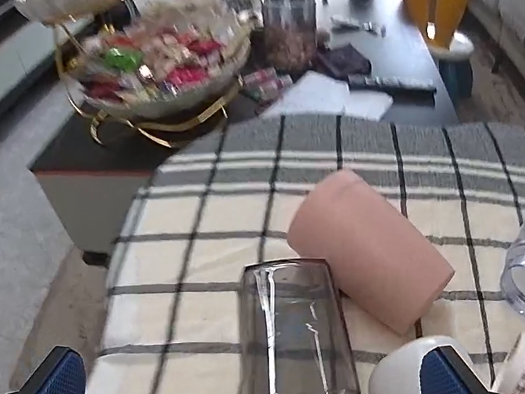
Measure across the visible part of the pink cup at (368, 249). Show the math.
Real span ≈ 10.9 cm
Opposite edges: (306, 195), (432, 306)
Span in pixels = √((432 - 306)² + (306 - 195)²) = 168 px
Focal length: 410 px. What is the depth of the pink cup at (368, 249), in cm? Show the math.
Distance from the camera = focal length · real span / span in pixels = 410 · 10.9 / 168 = 26.6 cm
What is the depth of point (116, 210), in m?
0.633
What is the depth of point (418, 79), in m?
0.657
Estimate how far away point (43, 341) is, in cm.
84.4
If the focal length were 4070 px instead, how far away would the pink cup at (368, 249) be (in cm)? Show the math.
Distance from the camera = focal length · real span / span in pixels = 4070 · 10.9 / 168 = 264.1 cm
